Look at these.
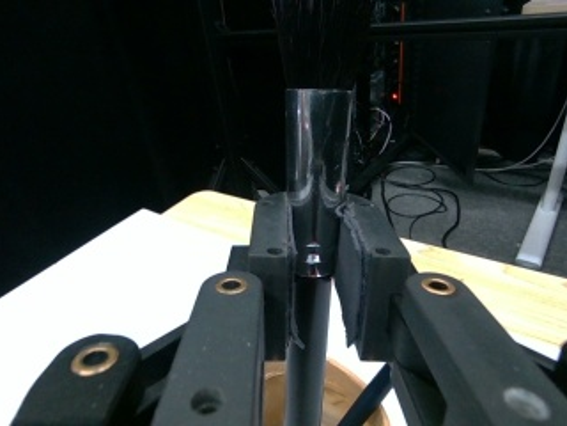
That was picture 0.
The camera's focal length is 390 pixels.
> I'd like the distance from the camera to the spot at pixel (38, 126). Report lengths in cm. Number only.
86.9
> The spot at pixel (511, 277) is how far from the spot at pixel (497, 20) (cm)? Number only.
64.7
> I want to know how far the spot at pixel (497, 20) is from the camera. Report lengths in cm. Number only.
75.8
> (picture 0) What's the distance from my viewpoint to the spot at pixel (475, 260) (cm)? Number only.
35.9
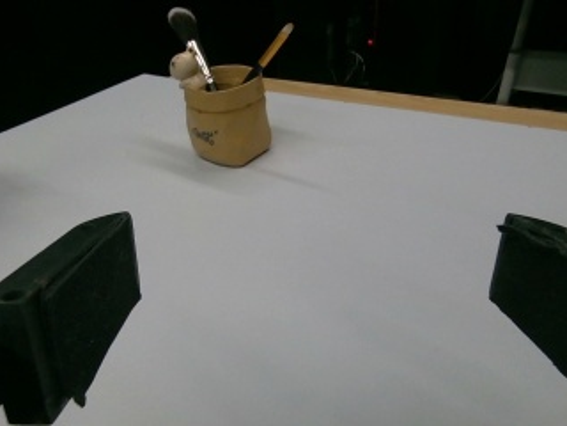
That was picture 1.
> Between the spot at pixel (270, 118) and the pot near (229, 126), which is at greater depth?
spot at pixel (270, 118)
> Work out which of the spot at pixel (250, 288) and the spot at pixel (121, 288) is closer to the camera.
spot at pixel (121, 288)
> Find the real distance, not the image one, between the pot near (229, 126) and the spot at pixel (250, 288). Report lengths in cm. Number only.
16.3
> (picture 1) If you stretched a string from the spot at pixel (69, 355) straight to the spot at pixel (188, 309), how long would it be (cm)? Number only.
17.7
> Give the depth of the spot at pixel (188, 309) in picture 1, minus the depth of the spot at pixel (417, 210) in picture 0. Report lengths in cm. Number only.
-134.8
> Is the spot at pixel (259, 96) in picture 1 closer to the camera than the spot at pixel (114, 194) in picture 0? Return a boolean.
True
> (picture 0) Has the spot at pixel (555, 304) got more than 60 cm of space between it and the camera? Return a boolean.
False
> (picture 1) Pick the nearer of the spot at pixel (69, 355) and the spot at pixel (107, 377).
spot at pixel (69, 355)
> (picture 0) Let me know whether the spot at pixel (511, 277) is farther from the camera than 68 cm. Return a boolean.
False
